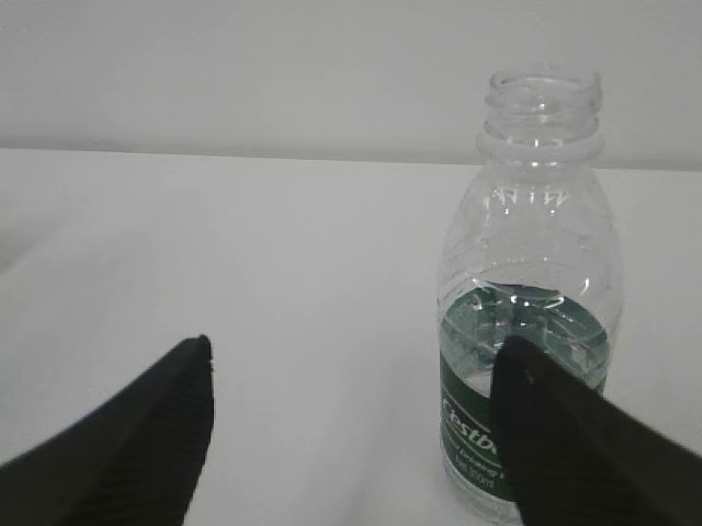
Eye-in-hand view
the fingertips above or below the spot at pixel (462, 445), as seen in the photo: above
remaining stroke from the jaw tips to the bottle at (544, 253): 0.219m
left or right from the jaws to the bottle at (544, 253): right
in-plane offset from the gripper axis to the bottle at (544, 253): 0.134m to the right, 0.081m down
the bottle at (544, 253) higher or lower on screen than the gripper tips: higher
